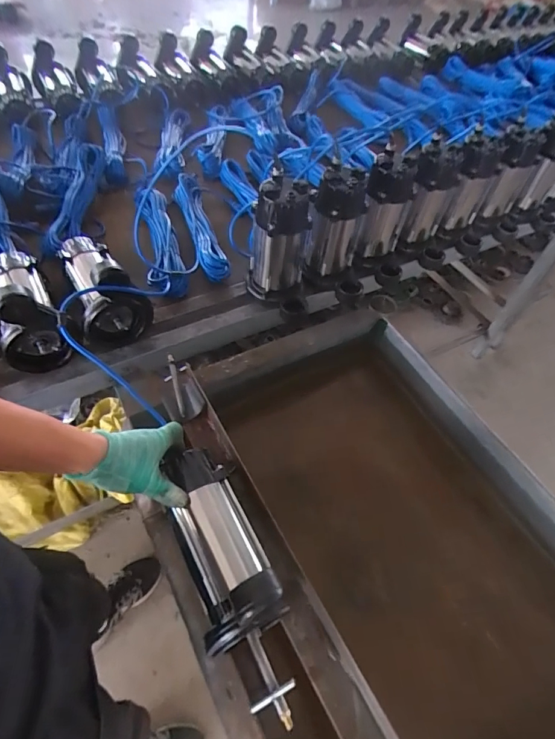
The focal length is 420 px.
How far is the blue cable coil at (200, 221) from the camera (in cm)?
96.7
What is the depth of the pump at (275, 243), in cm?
79.4
